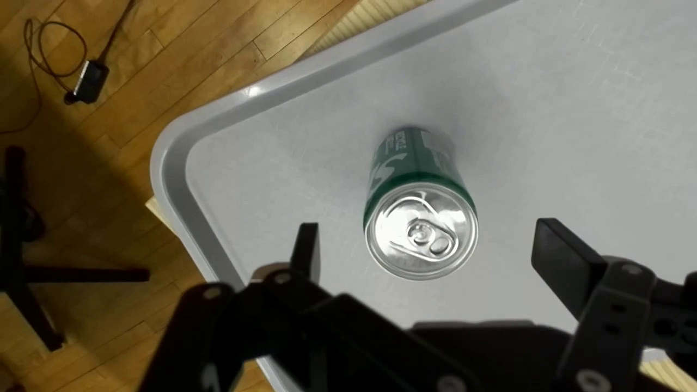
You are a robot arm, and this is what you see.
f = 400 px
Does the can near x=419, y=218 appear deeper in the image than point x=474, y=329? Answer yes or no. Yes.
Does point x=354, y=213 appear deeper in the image than point x=24, y=159? Answer yes or no. No.
Does point x=101, y=340 appear deeper in the image than point x=164, y=227? Answer yes or no. Yes.
Does point x=542, y=292 appear deeper in the image than point x=425, y=222? Answer yes or no. Yes.
Say how far point x=24, y=159 is from the can near x=419, y=218. Measure in cm. About 139.8 cm.
How far off is point x=474, y=329 from point x=101, y=340? Measure in cm. About 162.7 cm.
